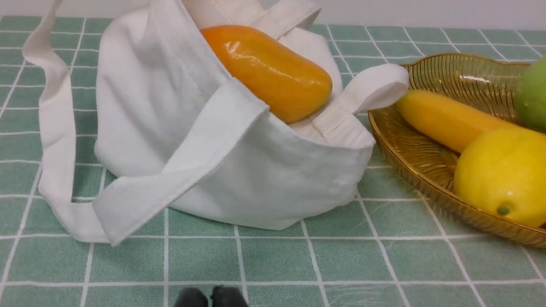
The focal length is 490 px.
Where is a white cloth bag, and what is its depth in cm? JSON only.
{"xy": [204, 157], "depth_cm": 22.2}
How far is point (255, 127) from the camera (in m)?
0.249
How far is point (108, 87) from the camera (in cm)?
32.4
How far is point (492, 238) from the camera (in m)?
0.337
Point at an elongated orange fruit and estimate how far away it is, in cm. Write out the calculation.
Location: (289, 82)
Edge pixels: (227, 25), (317, 109)
Apparent size = √((317 − 227)² + (109 − 25)²) = 123 px
Actual size ≈ 9.0 cm
Depth = focal length × actual size / apparent size = 490 × 9.0 / 123 = 35.9 cm
